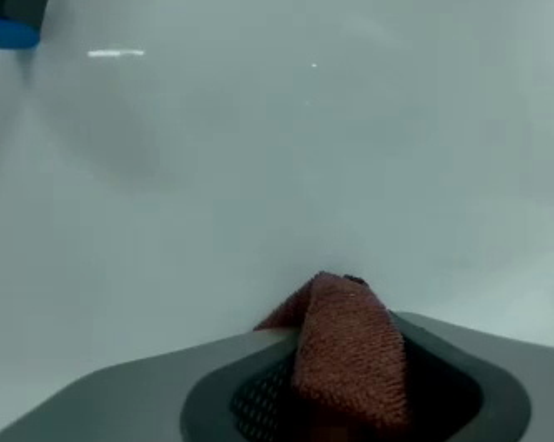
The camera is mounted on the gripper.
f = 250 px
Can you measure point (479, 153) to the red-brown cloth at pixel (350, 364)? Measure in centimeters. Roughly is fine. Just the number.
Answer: 12
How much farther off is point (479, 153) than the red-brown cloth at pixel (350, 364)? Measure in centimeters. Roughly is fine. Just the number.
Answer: 3
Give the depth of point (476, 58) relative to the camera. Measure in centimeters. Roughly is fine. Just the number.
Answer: 8
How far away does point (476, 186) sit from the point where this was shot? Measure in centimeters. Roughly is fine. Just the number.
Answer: 11
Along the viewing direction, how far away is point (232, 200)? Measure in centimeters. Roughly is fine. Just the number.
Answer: 11
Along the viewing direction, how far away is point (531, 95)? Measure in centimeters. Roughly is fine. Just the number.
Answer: 10
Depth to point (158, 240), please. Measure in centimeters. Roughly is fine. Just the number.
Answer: 12
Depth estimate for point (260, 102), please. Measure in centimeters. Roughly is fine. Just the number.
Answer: 10
